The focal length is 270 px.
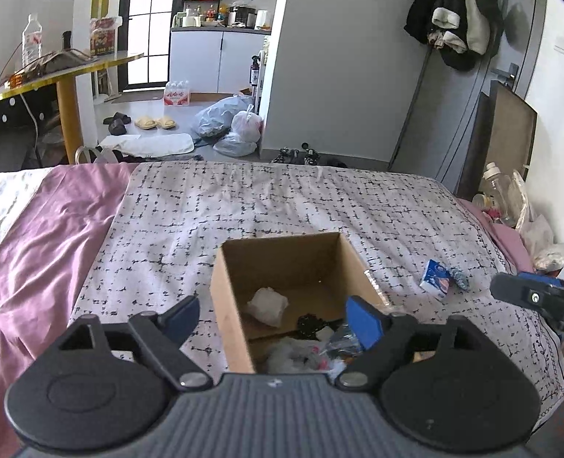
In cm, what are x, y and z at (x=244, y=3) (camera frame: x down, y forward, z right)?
(-226.1, 203.2, -35.3)

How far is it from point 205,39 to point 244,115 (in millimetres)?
1255

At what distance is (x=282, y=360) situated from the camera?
0.222 meters

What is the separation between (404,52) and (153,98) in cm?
228.8

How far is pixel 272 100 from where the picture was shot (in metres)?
1.410

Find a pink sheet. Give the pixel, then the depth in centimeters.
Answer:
(39, 246), 34.7 centimeters

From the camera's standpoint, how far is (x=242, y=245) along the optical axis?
0.301 metres

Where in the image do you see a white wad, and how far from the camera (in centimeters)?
[268,306], 30.6 centimeters

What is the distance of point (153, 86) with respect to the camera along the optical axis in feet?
8.246

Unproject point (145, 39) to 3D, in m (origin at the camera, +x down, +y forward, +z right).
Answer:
(-2.057, 2.148, -1.440)

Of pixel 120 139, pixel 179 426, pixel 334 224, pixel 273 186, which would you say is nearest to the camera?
pixel 179 426

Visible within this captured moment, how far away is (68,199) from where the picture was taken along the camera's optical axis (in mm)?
451

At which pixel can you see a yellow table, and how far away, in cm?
(65,74), 43.3 cm

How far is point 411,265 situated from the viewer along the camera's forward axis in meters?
0.470

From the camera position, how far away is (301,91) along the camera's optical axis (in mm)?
1394

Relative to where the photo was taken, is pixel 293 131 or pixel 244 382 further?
pixel 293 131

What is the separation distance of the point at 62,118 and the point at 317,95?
128.1cm

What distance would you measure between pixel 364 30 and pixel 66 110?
146.6 cm

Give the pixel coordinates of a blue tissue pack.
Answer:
(436, 283)

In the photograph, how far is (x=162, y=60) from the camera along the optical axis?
2.360 meters

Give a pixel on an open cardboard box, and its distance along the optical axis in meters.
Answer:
(226, 283), 0.250 meters

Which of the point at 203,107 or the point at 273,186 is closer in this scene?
the point at 273,186
